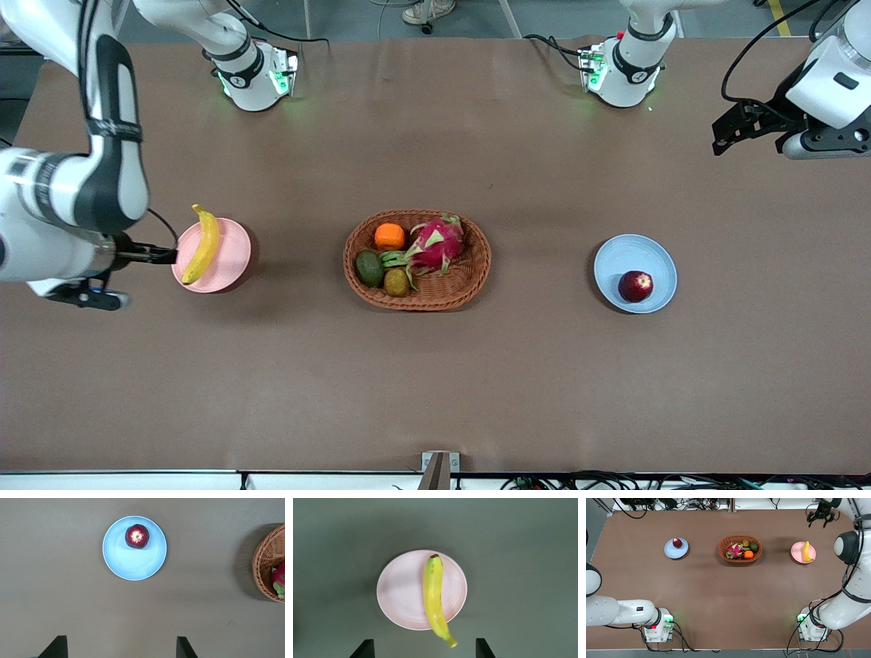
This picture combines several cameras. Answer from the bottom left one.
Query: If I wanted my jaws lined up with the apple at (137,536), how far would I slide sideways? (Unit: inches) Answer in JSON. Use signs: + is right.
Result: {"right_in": 0.8}
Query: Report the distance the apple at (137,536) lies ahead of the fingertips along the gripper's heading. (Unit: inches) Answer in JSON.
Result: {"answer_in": 14.1}
